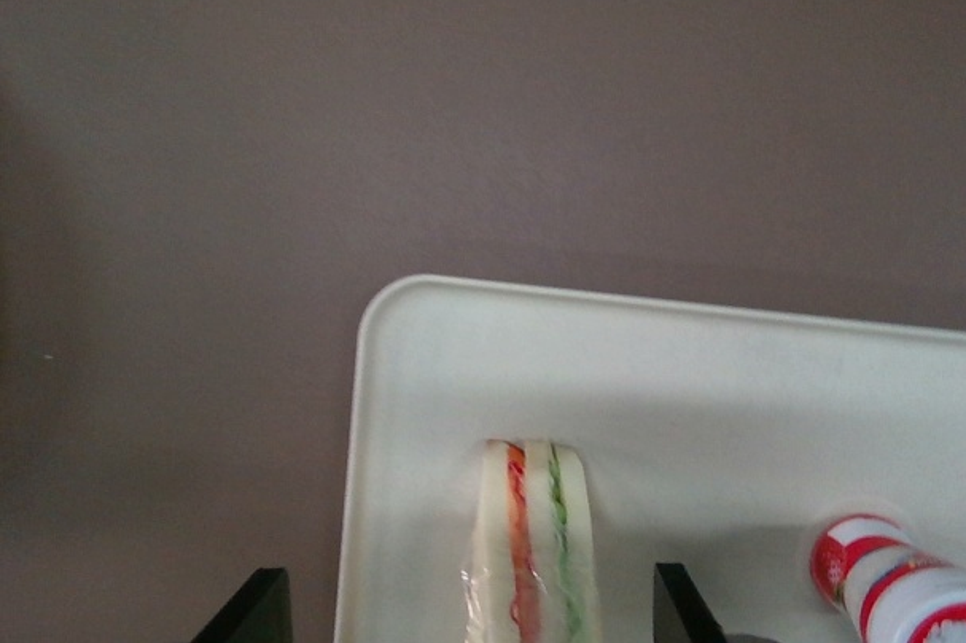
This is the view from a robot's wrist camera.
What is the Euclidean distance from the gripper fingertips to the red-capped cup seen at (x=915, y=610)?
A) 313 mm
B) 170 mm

B

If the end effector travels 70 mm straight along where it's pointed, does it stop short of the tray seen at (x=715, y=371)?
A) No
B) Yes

B

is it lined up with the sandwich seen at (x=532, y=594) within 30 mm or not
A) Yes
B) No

B

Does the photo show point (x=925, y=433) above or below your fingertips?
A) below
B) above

B

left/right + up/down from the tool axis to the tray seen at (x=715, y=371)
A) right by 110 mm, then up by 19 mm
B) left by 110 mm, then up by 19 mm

A

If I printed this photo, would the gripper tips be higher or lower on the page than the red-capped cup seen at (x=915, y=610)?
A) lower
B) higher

B

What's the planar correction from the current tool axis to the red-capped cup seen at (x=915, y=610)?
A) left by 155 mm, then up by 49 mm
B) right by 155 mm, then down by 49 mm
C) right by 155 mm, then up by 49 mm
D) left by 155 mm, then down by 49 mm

B

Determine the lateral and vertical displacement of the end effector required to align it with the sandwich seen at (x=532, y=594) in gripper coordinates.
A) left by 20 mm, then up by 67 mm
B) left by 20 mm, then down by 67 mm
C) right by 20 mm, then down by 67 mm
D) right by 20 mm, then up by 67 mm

C

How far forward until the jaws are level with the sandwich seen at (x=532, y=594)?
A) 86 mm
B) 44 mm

A

